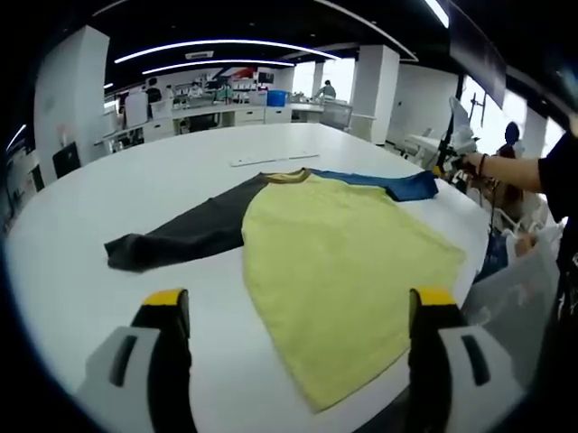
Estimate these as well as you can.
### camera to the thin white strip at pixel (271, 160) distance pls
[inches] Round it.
The depth is 22 in.

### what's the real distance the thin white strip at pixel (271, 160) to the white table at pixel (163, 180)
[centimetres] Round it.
They're about 32 cm apart.

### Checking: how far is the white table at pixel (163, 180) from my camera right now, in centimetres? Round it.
It's roughly 41 cm from the lens.

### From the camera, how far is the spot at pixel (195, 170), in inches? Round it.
It's about 18 in away.

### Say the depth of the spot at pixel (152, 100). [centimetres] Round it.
Its depth is about 257 cm.

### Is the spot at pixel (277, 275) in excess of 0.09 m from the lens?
yes

